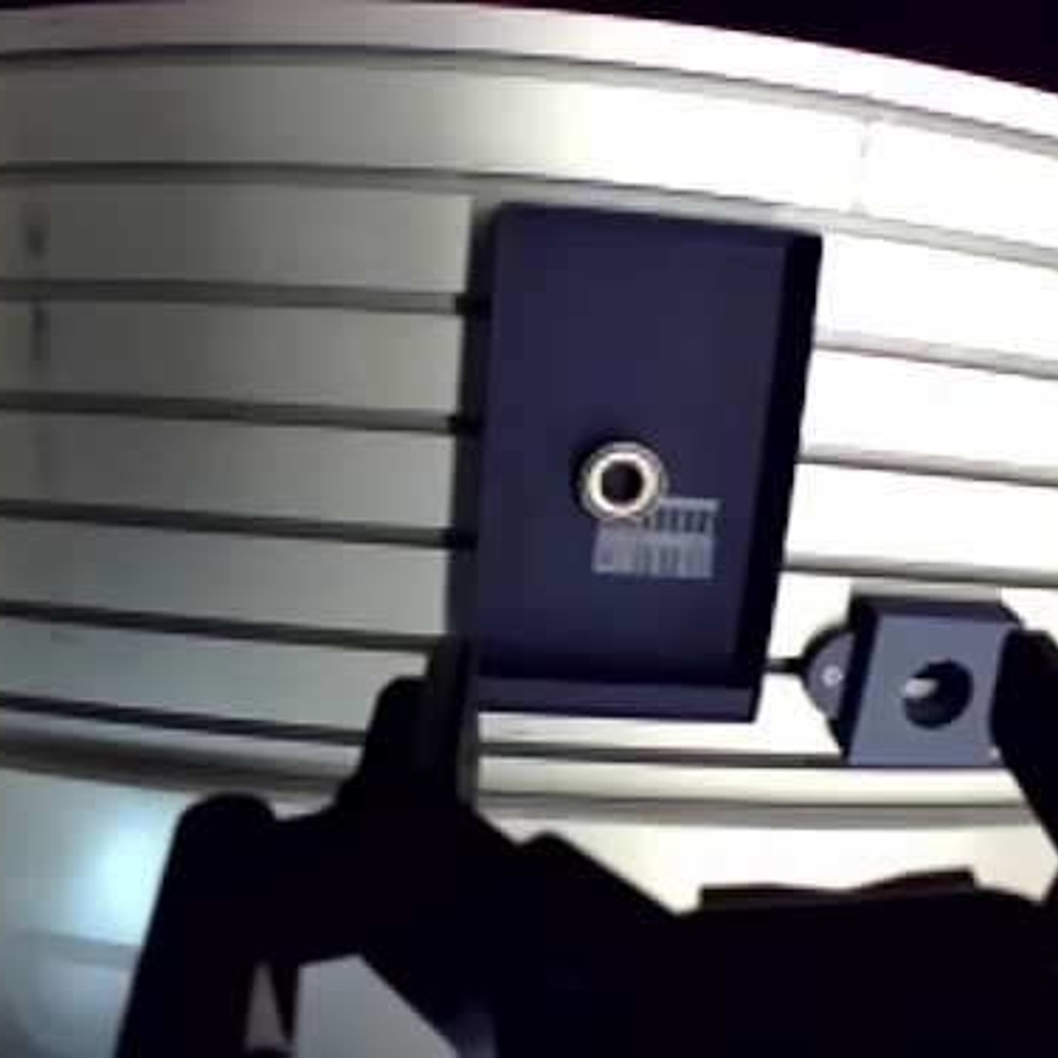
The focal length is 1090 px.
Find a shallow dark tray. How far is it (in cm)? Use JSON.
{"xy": [631, 308], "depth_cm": 42.5}
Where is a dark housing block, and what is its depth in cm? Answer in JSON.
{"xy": [882, 730], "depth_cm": 46.9}
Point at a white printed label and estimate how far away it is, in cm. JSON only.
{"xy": [659, 541], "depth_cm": 45.6}
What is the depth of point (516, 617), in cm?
46.4
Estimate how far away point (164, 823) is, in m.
0.485
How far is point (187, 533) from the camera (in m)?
0.454
